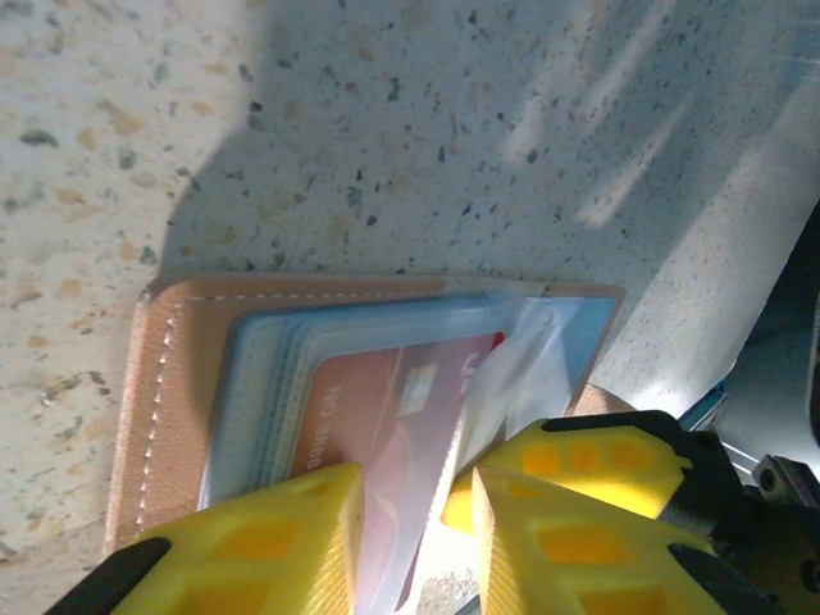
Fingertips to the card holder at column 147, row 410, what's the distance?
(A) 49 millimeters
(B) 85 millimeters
A
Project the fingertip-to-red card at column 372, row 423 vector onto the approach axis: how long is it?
8 millimeters.
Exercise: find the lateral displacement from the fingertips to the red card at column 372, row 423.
9 millimeters left.
